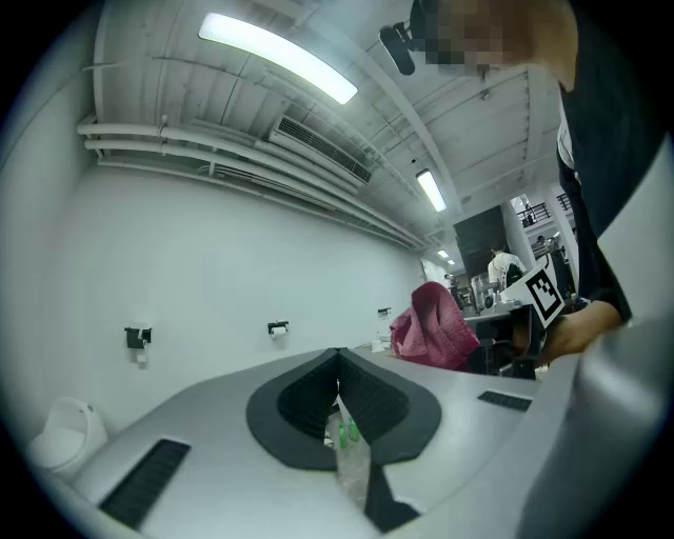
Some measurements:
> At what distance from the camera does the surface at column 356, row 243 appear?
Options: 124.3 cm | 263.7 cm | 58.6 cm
263.7 cm
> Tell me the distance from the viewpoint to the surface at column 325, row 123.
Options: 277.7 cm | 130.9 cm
130.9 cm
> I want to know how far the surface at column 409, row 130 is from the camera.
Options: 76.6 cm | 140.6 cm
140.6 cm
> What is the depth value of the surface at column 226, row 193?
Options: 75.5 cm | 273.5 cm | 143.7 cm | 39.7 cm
143.7 cm
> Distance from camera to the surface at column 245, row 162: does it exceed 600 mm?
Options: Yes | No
Yes
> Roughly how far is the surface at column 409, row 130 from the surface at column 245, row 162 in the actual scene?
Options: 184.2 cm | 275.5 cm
184.2 cm
